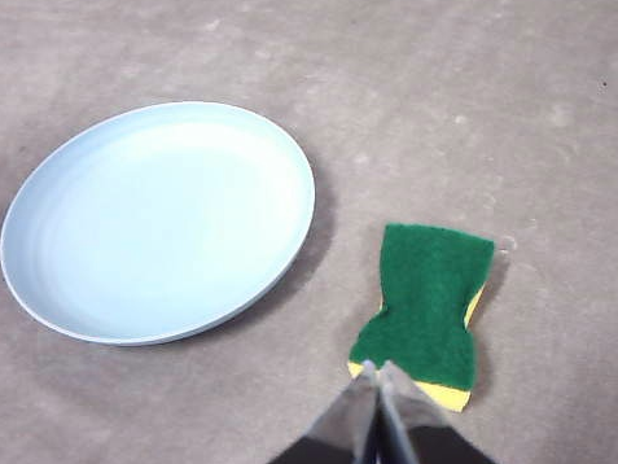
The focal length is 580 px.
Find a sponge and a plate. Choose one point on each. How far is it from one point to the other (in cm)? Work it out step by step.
Sponge: at (426, 307), depth ≈ 32.4 cm
Plate: at (158, 222), depth ≈ 39.8 cm
Gap in the image plane ≈ 18.4 cm
Depth gap = 39.8 − 32.4 = 7.4 cm
Total distance = √(gap in the image plane² + depth gap²) = √(18.4² + 7.4²) = 19.8 cm
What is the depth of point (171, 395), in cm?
33.7
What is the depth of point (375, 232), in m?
0.399
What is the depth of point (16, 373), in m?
0.347
